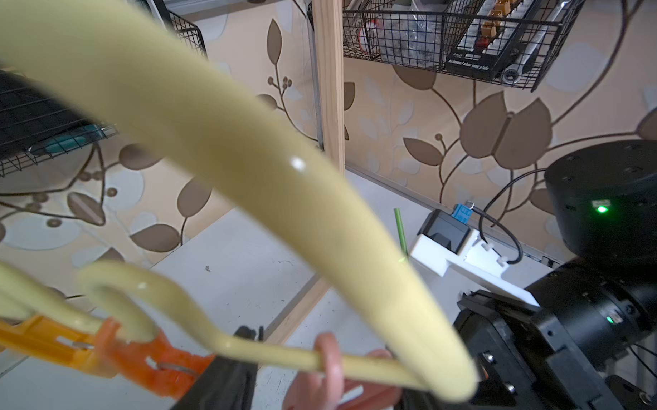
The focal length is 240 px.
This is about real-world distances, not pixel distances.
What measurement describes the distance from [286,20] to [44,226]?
60.4 cm

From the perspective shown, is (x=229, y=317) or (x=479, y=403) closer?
(x=479, y=403)

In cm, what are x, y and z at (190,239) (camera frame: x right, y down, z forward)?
(-33.7, 7.9, 57.8)

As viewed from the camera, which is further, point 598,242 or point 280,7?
point 280,7

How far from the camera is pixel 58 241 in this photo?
40.5 cm

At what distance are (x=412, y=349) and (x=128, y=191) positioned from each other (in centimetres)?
57.2

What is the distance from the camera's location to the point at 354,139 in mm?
764

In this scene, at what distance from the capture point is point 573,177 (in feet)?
0.539

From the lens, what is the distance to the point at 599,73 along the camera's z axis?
36.1 cm

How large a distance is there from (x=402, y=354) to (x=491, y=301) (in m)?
0.178

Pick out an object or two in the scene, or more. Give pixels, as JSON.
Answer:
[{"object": "pink clip", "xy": [311, 389]}]

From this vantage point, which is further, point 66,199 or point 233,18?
point 233,18

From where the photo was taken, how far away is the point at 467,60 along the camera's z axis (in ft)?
1.095

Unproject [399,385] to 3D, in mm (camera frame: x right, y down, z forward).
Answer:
(22, 52, 75)

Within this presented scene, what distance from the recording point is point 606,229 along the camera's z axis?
6.16 inches

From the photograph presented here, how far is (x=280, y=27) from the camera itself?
56.1 cm

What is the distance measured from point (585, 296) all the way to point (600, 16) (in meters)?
0.388

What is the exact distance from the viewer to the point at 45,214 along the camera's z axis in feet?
1.245
